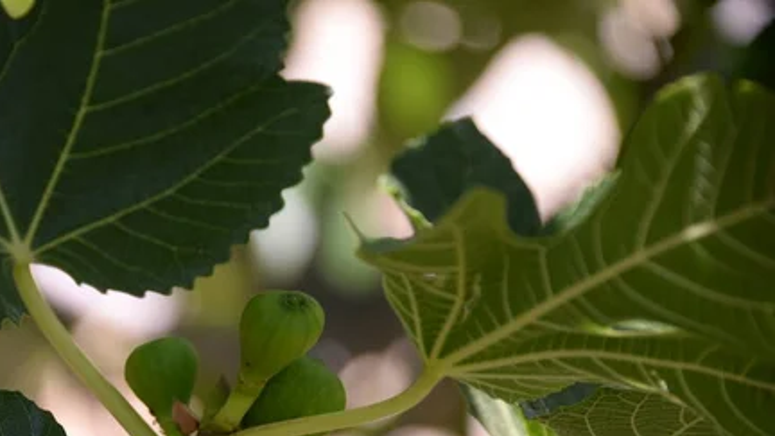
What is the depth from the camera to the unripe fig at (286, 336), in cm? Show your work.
Edge pixels: (264, 291), (264, 383)
Physical size across the line of sight ≈ 2.2 cm
Size in the image = 383 − 291 = 92 px
Focal length ≈ 3550 px
Depth = focal length × physical size / size in the image = 3550 × 2.2 / 92 = 84.9 cm
